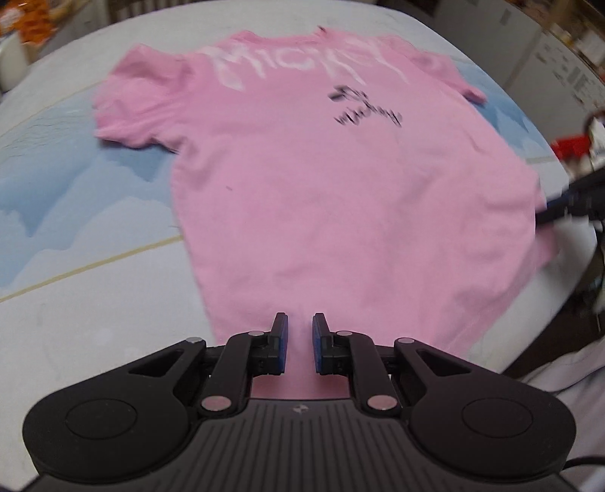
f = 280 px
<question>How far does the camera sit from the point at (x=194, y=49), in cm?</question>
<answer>The camera is 31.3 centimetres from the point at (x=194, y=49).</answer>
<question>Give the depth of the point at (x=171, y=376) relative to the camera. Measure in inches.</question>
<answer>2.6 inches.</answer>
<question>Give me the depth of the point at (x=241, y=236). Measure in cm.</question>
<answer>The point at (x=241, y=236) sits about 19.2 centimetres away.</answer>
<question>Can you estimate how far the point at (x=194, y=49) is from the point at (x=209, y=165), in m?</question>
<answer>Looks like 0.257 metres.</answer>
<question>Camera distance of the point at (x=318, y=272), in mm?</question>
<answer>Roughly 180 millimetres.</answer>
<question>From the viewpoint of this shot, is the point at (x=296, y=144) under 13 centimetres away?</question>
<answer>No</answer>
